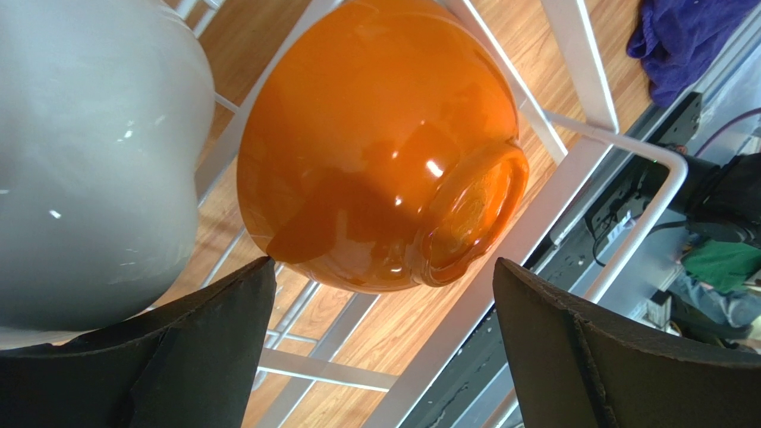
the tipped orange bowl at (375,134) side-to-side offset from the fingertips: Left: 0.2 cm.
the tipped orange bowl camera depth: 10.4 cm.
